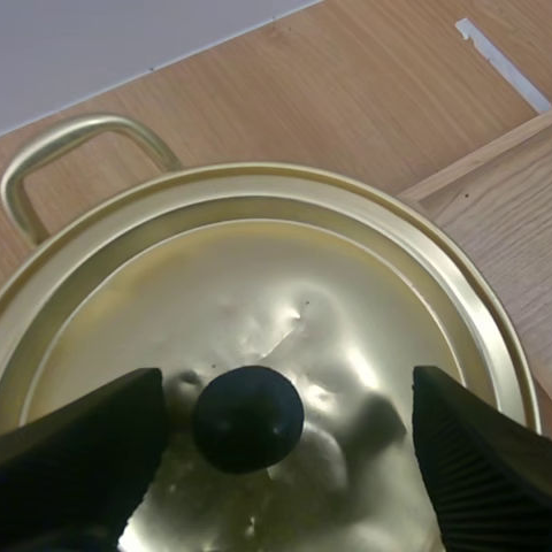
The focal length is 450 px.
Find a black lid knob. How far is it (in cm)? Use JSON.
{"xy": [248, 419], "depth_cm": 11.9}
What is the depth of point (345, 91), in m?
0.262
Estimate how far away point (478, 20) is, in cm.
29.1
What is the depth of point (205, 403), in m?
0.122
